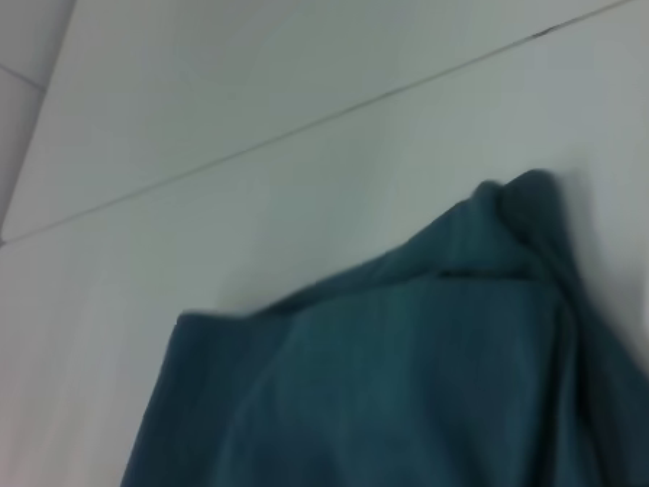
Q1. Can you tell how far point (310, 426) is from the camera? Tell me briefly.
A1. 475 millimetres, roughly.

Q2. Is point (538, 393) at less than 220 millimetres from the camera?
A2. No

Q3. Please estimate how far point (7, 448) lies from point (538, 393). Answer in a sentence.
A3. My estimate is 543 millimetres.

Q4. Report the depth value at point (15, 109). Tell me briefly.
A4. Close to 1042 millimetres.

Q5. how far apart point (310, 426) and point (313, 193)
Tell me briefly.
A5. ~159 millimetres

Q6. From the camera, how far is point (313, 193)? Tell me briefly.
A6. 565 millimetres or so.

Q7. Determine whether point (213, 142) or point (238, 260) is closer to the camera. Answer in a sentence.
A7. The closer one is point (238, 260).

